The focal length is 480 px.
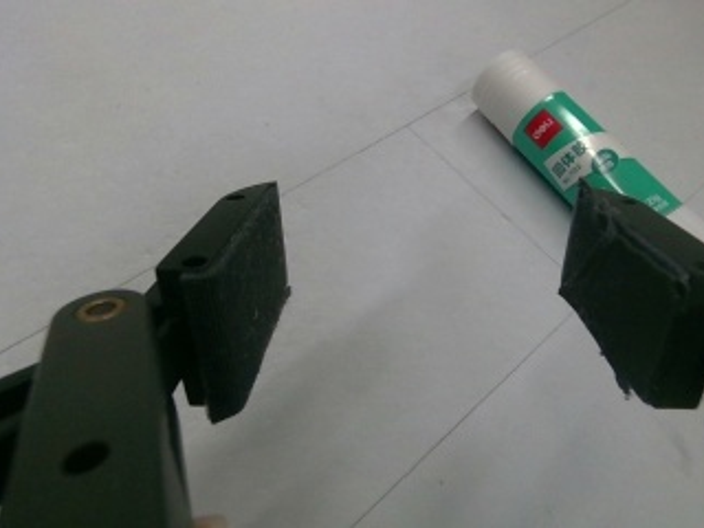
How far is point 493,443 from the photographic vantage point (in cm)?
12.6

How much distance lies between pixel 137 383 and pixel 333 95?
0.495 feet

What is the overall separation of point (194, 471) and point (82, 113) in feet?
0.429

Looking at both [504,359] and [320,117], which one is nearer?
[504,359]

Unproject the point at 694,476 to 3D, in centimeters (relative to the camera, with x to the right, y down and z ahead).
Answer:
(9.4, 5.9, 12.3)

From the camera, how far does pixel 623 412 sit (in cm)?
13.2

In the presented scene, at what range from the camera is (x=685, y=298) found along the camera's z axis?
6.9cm

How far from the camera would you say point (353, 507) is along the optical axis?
11.7cm

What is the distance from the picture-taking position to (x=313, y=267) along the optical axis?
0.150m

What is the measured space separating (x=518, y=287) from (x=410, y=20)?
0.137 meters

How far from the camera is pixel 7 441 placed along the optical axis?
66 millimetres

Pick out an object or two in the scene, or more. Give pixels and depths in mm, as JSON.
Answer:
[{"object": "glue stick", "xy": [577, 155], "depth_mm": 151}]

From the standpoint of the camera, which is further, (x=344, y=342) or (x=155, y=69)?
(x=155, y=69)

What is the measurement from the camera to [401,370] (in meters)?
0.135

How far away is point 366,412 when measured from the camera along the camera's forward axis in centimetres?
12.9

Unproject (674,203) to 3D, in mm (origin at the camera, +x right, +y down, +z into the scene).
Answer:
(100, -19, 139)

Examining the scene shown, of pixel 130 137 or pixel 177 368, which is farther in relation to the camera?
pixel 130 137
